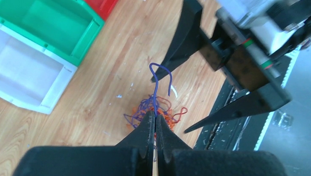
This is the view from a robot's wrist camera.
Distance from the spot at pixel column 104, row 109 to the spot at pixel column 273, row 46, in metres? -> The distance separating the spot at pixel column 273, row 46 and the spot at pixel column 104, row 109 is roughly 0.377 metres.
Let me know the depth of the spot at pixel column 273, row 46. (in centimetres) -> From the lens, the spot at pixel column 273, row 46 is about 14.6 centimetres away.
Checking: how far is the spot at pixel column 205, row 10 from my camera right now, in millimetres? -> The camera sees the spot at pixel column 205, row 10 at a depth of 499 millimetres.
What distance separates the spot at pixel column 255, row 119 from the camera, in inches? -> The depth of the spot at pixel column 255, row 119 is 19.3 inches.
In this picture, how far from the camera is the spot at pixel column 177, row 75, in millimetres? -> The spot at pixel column 177, row 75 appears at a camera distance of 475 millimetres.
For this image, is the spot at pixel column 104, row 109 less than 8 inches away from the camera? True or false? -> false
